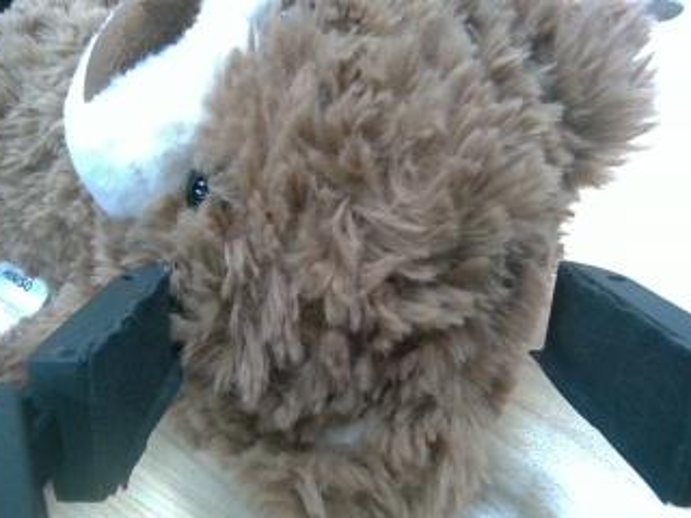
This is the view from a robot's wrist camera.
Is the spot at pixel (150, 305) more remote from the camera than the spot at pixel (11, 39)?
No
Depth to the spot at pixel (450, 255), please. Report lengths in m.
~0.079 m
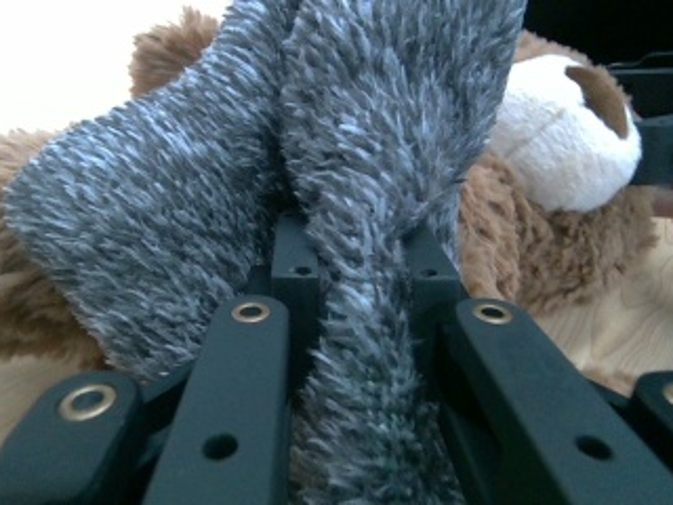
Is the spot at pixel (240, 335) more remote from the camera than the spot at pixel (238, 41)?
No
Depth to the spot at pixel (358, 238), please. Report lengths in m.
~0.089 m
